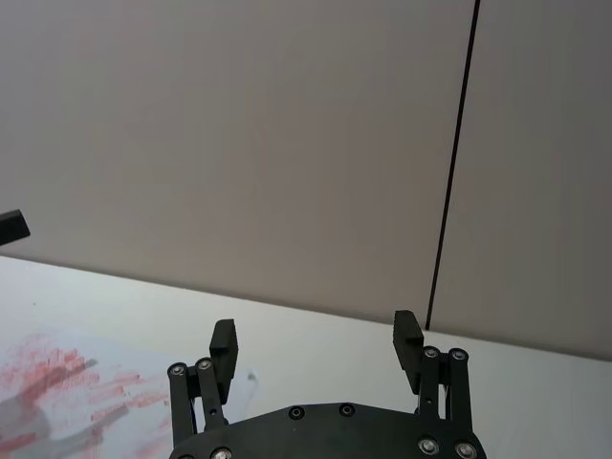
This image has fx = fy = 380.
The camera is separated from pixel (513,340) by 18.3 inches.
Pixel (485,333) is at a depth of 18.5 inches.
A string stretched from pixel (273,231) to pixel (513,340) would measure 13.0 inches.
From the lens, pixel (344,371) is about 15.8 inches away.
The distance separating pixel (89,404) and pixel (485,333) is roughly 17.6 inches.
